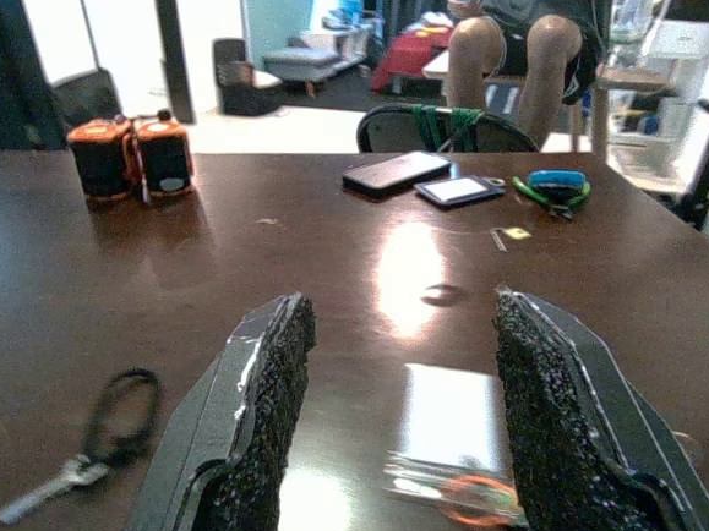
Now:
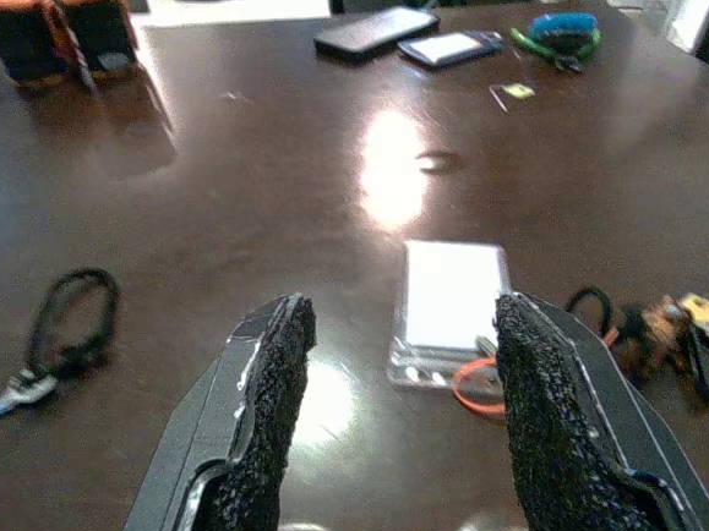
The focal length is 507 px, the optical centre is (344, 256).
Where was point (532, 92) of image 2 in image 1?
[528, 235]
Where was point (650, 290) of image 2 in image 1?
hidden
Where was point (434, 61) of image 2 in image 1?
[444, 201]
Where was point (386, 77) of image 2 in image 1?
[402, 213]
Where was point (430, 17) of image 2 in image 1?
[442, 162]
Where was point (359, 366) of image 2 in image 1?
[363, 473]
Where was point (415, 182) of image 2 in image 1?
[421, 311]
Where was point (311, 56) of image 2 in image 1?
[339, 190]
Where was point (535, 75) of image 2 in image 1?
[532, 219]
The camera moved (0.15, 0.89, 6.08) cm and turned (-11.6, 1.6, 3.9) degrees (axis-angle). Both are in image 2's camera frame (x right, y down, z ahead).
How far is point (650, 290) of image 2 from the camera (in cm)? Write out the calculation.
In image 1: hidden, so can't triangulate
Estimated depth ≈ 27.1 cm
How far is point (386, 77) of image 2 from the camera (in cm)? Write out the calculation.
In image 1: (402, 213)
Lens distortion: small
With the camera's turn undone = (402, 213) rotated by (11.6, -1.6, -3.9) degrees = (383, 103)
Parallax in y = 103 - 77 = 26 px
Pixels from centre = 103 - 256 = -153 px
Depth = (focal length × move down - pixels from centre × move ahead) / parallax = (507 × 0.89 - (-153) × 6.08) / 26 = (451.23 - (-930.24)) / 26 = 1381.47 / 26 = 53.1 cm
